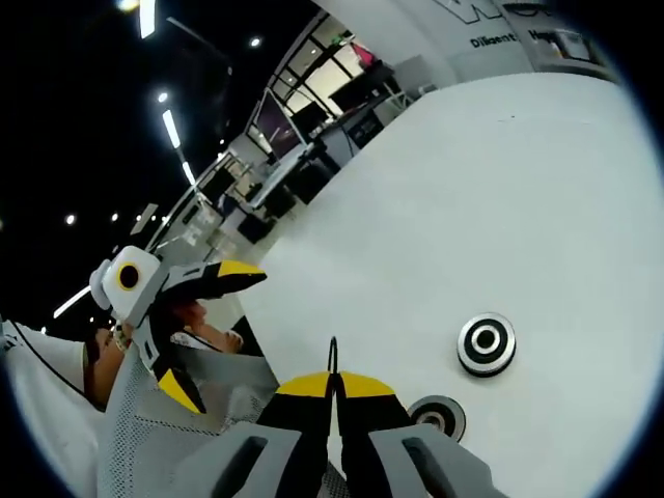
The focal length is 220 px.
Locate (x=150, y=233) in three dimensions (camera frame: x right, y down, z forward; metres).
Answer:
(-4.223, -0.674, 3.705)

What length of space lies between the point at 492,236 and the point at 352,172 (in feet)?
1.425

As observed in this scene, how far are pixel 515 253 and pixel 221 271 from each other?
26.6 centimetres

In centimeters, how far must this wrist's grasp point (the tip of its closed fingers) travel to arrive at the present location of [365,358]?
6.8

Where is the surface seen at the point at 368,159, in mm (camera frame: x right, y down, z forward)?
(90, -274, 528)

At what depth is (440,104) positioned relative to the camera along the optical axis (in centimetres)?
51.7

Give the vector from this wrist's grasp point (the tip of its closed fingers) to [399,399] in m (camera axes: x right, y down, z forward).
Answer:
(0.045, 0.042, 0.013)

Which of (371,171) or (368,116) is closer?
(371,171)

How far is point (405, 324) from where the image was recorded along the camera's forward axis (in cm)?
18.2

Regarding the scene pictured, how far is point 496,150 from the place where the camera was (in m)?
0.231

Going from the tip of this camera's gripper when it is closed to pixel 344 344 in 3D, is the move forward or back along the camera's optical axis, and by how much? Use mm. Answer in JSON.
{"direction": "forward", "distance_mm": 84}

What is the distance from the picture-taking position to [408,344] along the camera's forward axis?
0.167 metres

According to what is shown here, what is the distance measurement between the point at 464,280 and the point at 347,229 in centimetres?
22.1

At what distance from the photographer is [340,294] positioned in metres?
0.264

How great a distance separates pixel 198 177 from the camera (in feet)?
13.338

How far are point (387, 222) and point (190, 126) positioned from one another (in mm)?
4042

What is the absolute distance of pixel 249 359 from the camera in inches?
10.92

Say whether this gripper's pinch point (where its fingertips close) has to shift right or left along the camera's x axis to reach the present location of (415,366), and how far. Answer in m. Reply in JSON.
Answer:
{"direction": "right", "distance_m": 0.059}

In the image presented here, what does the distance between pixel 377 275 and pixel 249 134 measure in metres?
5.227

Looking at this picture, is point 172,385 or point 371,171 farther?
point 371,171

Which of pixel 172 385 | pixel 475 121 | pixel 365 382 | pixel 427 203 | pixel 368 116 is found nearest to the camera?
pixel 365 382

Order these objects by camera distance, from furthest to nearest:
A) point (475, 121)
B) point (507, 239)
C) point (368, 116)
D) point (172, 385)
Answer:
point (368, 116)
point (475, 121)
point (507, 239)
point (172, 385)

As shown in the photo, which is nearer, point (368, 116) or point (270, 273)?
point (270, 273)

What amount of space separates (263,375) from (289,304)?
0.113 metres

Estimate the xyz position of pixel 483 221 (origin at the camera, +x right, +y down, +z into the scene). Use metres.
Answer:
(0.155, -0.043, 0.187)

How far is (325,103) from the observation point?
9.760ft

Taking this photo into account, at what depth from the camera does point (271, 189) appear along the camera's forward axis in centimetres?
58.6
